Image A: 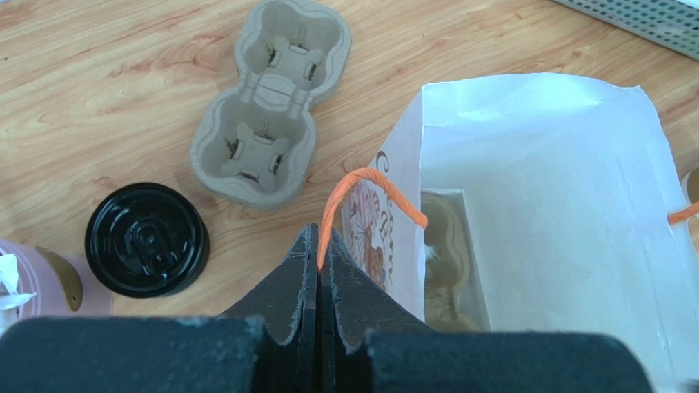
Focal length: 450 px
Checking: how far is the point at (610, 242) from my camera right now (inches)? 9.7 in
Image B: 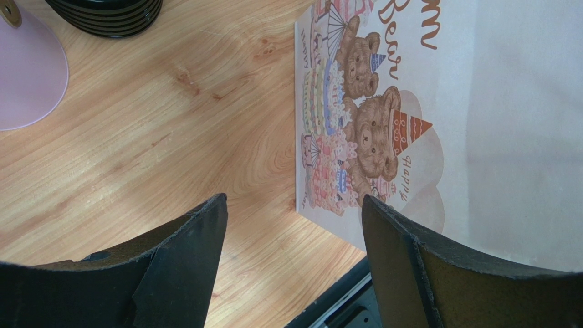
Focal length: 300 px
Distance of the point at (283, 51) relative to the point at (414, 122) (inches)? 8.2 in
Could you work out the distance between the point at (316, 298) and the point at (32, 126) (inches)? 13.2 in
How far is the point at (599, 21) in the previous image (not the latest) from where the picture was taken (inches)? 22.5 in
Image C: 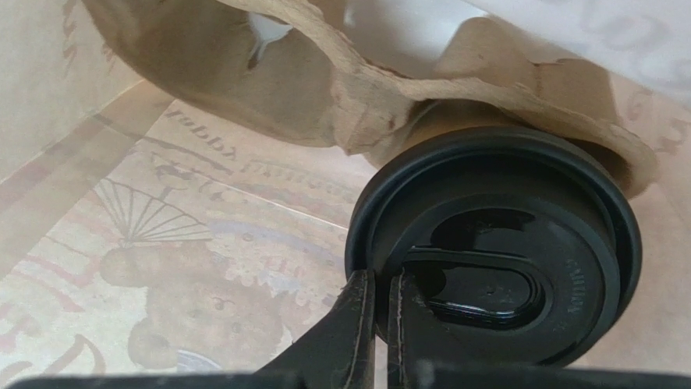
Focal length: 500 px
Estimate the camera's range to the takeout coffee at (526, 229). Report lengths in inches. 5.2 in
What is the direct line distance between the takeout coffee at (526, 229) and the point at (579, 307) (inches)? 1.2 in
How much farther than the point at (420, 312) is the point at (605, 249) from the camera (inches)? 1.0 in
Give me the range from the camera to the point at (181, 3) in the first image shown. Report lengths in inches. 19.2 in
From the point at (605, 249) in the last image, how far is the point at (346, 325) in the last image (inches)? 3.0 in
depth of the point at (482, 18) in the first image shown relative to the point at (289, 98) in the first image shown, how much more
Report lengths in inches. 5.2 in
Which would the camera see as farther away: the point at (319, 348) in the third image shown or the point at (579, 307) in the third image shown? the point at (579, 307) in the third image shown
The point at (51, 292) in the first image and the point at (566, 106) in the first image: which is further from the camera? the point at (51, 292) in the first image
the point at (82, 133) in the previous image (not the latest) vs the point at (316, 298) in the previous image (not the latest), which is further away the point at (316, 298) in the previous image (not the latest)
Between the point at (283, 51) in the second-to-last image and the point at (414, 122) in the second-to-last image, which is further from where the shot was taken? the point at (283, 51) in the second-to-last image
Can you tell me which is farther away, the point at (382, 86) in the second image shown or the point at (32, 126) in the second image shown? the point at (32, 126) in the second image shown
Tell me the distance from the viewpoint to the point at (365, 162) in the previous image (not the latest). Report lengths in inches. 7.8 in
